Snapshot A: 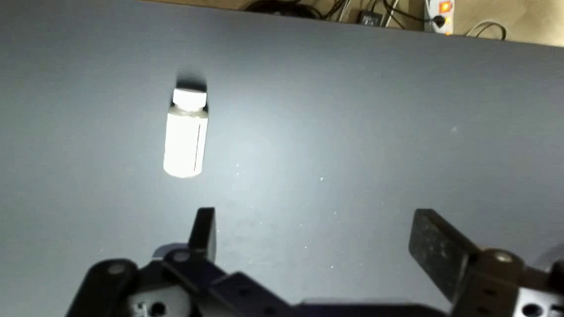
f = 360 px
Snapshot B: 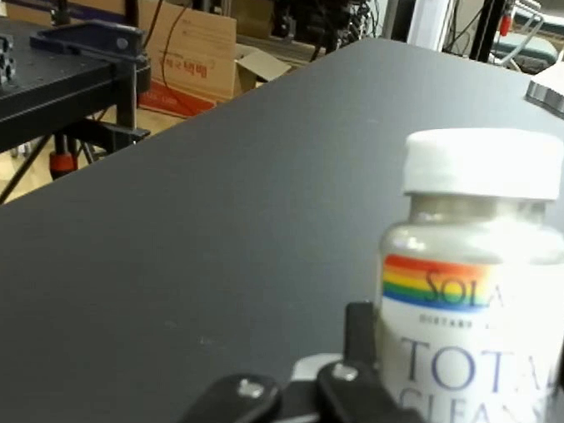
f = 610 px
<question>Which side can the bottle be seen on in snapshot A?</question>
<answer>Left.</answer>
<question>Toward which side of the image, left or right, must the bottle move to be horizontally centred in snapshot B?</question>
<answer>Left.</answer>
